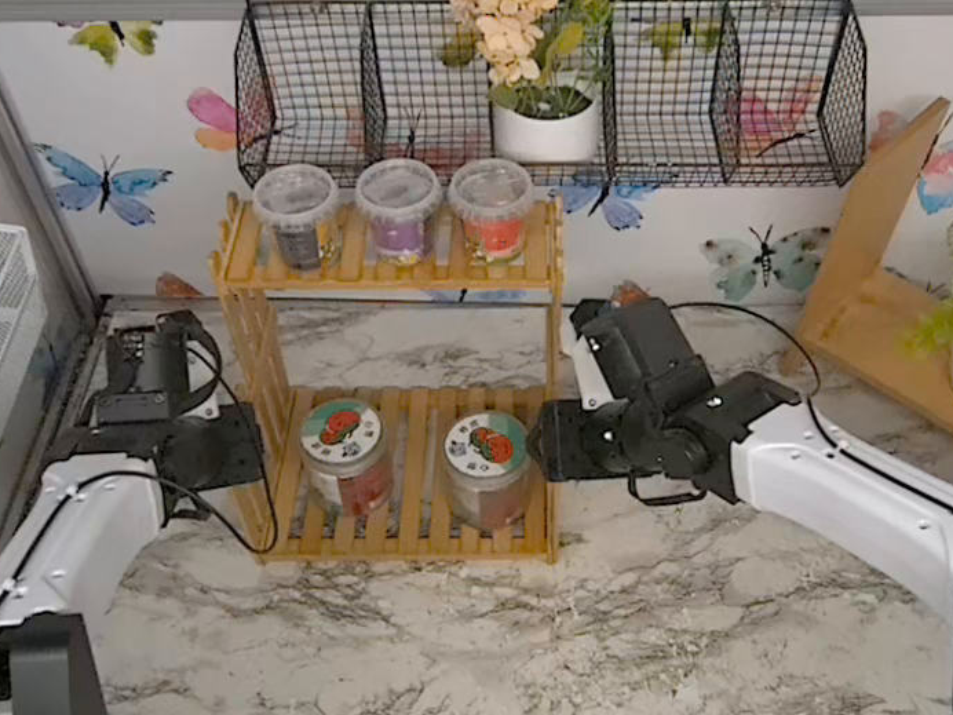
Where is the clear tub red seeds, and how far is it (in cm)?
(485, 193), 84.7 cm
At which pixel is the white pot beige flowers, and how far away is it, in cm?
(544, 48), 88.2 cm
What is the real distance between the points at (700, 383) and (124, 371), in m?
0.404
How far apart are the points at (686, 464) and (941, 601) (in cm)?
18.7
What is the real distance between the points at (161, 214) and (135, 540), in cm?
65.3
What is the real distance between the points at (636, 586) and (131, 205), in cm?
69.8
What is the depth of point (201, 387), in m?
0.799
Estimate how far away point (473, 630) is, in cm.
97.0
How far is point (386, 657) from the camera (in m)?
0.954
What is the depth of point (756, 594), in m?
0.994
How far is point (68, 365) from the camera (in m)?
1.237
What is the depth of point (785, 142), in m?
1.116
